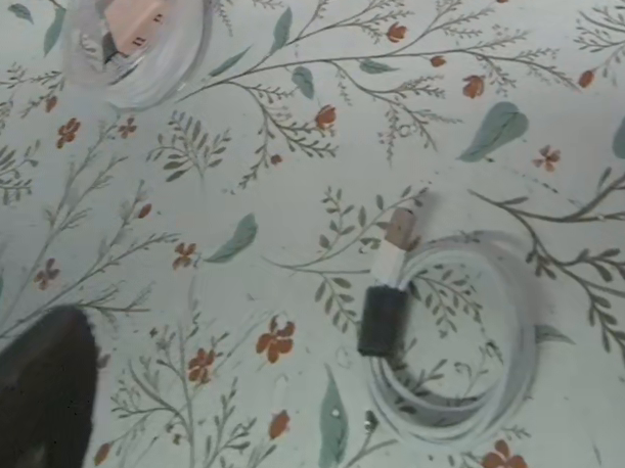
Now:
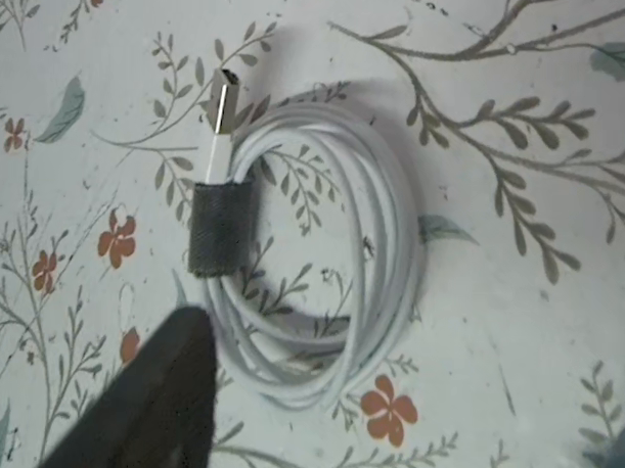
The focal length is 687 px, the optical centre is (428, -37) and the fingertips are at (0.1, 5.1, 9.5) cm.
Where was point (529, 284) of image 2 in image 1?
[612, 372]
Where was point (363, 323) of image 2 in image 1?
[500, 391]
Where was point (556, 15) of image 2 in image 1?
out of view
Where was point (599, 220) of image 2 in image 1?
out of view
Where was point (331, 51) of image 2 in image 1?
[469, 210]
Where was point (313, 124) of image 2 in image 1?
[469, 250]
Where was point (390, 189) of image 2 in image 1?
[516, 301]
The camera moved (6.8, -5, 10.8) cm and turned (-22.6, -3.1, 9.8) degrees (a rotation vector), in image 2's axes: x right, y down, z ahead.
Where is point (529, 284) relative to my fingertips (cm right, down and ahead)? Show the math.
Match in image 1: (612, 372)
Lens distortion: small
With the camera's turn undone = (612, 372) rotated by (22.6, 3.1, -9.8) degrees = (665, 32)
Disparity in y = 32 - 284 = -252 px
Pixels from centre = 32 - (-37) = 69 px
Depth = (focal length * move down - pixels from centre * move ahead) / disparity = (687 * (-5) - 69 * 10.8) / (-252) = (-3435 - 745.2) / (-252) = -4180.2 / (-252) = 16.6 cm
Right of the camera ≈ 2.4 cm
Down from the camera ≈ 7.3 cm
From the fingertips = (right, down, depth) - fingertips = (2.4, 7.3, 16.6) - (0.1, 5.1, 9.5) = (2.3, 2.2, 7.1) cm
Would closing now pinch that exact spot? no
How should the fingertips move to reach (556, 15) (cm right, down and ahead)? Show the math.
Match in image 1: out of view, so can't triangulate
Depth by eye ≈ 16.6 cm
Right of the camera = (x - centre x) * depth / focal length = (556 - 428) * 16.6 / 687 = 3.1 cm
Down from the camera = (y - centre y) * depth / focal length = (15 - (-37)) * 16.6 / 687 = 1.3 cm
From the fingertips = (right, down, depth) - fingertips = (3.1, 1.3, 16.6) - (0.1, 5.1, 9.5) = (3.0, -3.8, 7.1) cm
Would closing now pinch that exact spot? no
